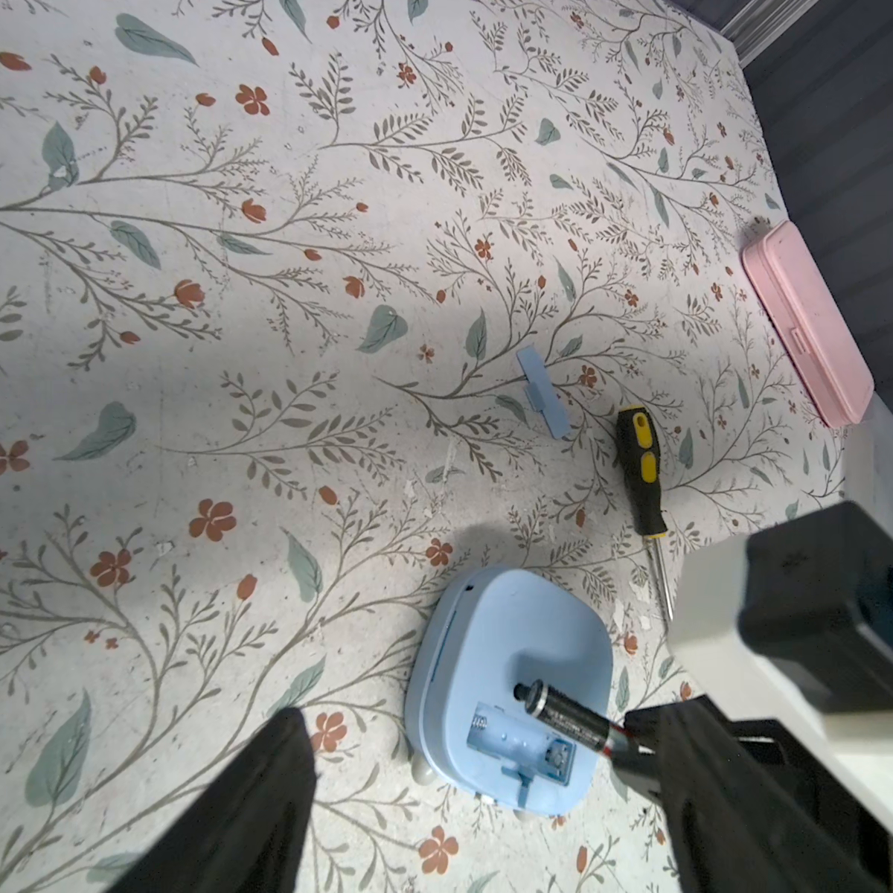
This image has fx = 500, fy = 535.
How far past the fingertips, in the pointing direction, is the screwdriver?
9.1 inches.

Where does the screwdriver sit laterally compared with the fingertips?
4.1 inches to the right.

